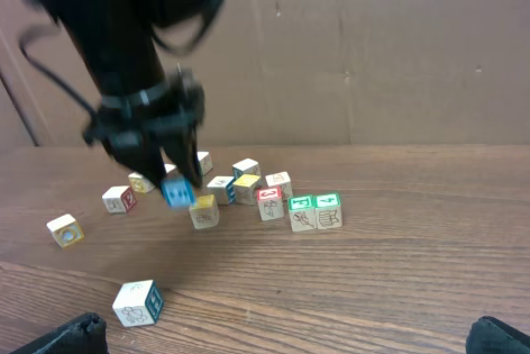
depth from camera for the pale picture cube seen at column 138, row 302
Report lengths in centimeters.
It's 32.7 cm away.
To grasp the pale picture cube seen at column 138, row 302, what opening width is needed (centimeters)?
It measures about 4.5 cm.
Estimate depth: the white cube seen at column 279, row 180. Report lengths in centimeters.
Around 49.2 cm.
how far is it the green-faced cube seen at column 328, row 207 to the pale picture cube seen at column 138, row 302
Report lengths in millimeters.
approx 219 mm
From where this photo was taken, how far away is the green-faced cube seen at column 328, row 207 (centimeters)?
Roughly 42.0 cm from the viewpoint.
